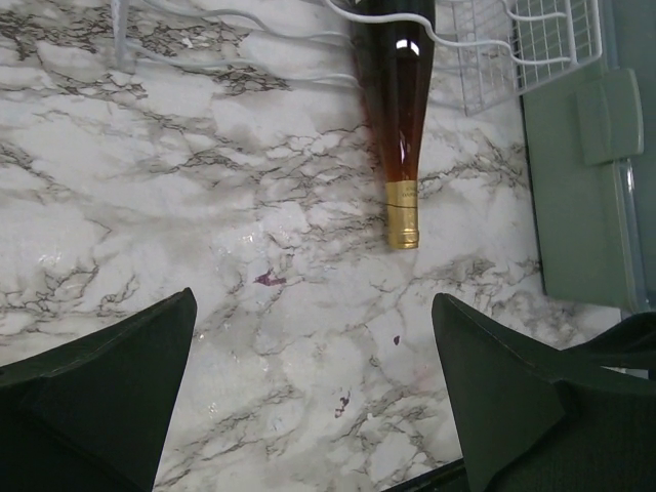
So, are my fingers currently right of the bottle?
=> no
From the camera's view, is the gold foil positioned to the right of the gripper?
=> yes
To reach the bottle in this image, which way should the gold foil go vertically?
=> up
If the camera-carrying gripper advances 14 cm, do the fingertips travel past the point even with the gold foil?
=> no
